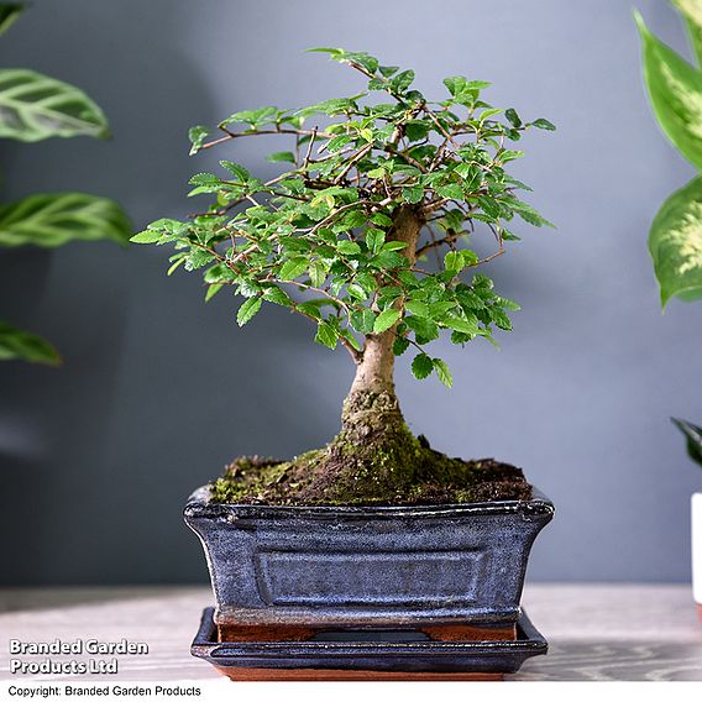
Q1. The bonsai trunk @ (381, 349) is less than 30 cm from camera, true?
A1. no

